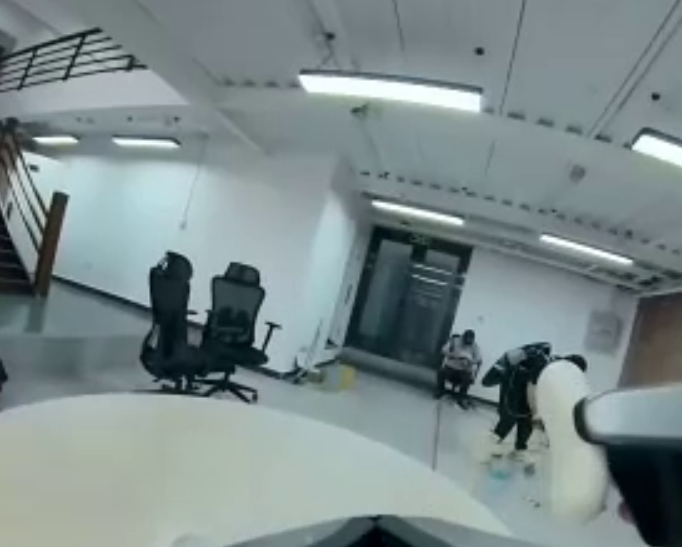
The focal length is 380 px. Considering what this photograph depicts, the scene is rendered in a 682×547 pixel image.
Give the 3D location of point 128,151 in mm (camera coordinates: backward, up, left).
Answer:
(-5021, 1800, 2993)

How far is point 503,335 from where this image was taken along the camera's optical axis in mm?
4512

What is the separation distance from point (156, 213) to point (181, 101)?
1.64 metres

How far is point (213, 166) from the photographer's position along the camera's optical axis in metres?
4.74

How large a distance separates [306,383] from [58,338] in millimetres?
2642

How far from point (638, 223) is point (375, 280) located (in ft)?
10.76

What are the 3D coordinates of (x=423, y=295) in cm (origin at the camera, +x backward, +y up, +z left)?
(-480.2, -27.8, -106.5)

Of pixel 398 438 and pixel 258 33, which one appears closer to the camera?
pixel 258 33

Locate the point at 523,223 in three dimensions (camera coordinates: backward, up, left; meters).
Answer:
(-4.463, 0.675, -2.262)

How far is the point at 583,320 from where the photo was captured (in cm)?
430.0

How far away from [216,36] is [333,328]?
350.2 centimetres

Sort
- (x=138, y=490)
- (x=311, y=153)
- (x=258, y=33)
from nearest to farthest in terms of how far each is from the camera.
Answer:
(x=138, y=490)
(x=258, y=33)
(x=311, y=153)

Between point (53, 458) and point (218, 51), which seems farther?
point (218, 51)

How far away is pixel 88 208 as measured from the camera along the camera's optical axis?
508.2 cm

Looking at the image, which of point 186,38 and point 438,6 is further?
point 186,38

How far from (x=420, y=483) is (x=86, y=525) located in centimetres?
64.3

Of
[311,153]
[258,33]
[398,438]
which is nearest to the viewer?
[258,33]

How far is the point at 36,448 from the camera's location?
1.590 feet

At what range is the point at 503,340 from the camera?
177.34 inches

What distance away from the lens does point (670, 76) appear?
1.67 meters

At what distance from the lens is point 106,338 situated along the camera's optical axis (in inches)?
117.35

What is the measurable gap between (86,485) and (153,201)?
502.9 cm

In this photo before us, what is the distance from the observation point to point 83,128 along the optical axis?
4892mm
